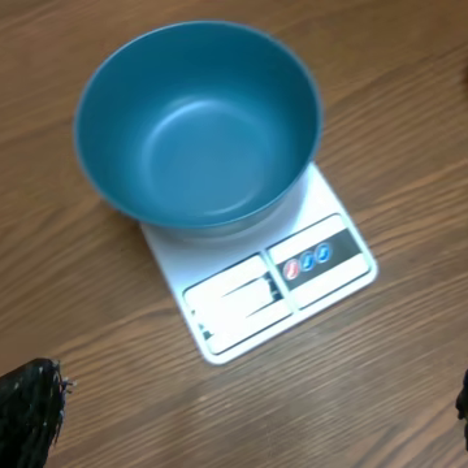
fingertips to the empty teal bowl at [195, 124], full move in tool frame pls
[A] right: 2.4 inches; up: 0.0 inches; forward: 11.3 inches [B] left: 2.4 inches; up: 0.0 inches; forward: 11.3 inches
B
Does the TCP fall short of the scale at [280, 278] after 10 inches along its heading?
[A] No [B] Yes
A
For the scale at [280, 278], what's the left/right correction for the gripper? In inches, please.
right: 0.4 inches
